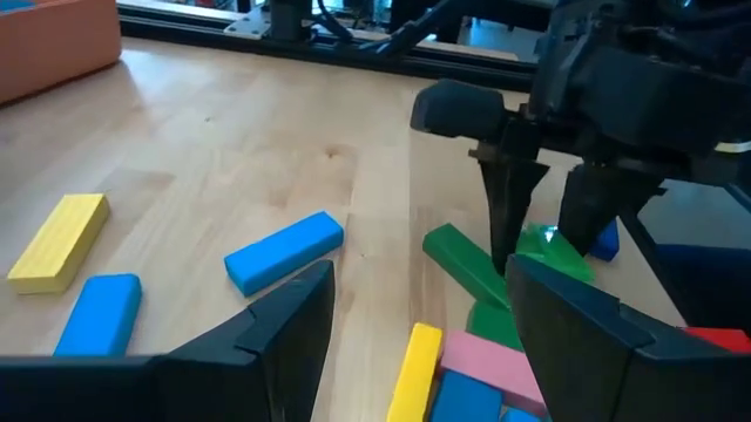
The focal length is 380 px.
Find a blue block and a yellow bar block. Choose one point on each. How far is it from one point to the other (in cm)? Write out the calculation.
Blue block: pixel (266, 259), depth ≈ 22.8 cm
Yellow bar block: pixel (45, 269), depth ≈ 20.5 cm
Difference across the image ≈ 11.4 cm
Depth difference = 22.8 - 20.5 = 2.3 cm
Distance = √(difference across the image² + depth difference²) = √(11.4² + 2.3²) = 11.6 cm
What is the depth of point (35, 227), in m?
0.24
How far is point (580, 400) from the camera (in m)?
0.07
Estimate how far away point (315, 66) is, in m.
0.51
